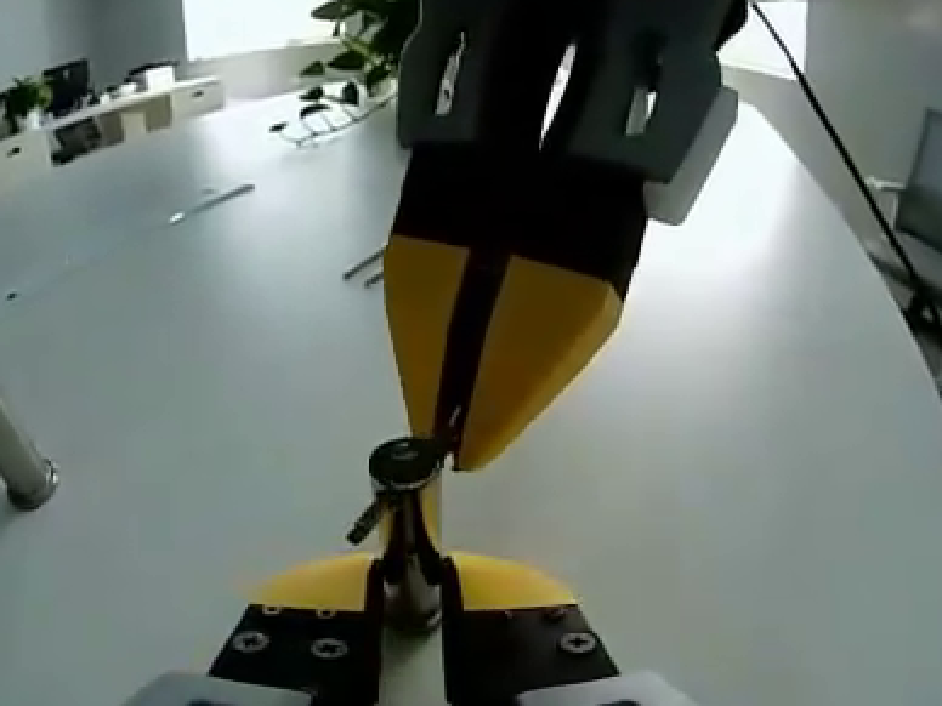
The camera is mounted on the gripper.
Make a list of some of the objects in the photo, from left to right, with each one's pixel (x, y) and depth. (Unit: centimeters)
- white cabinet: [188, 100]; 283.0 cm
- silver metal cylinder: [406, 474]; 9.5 cm

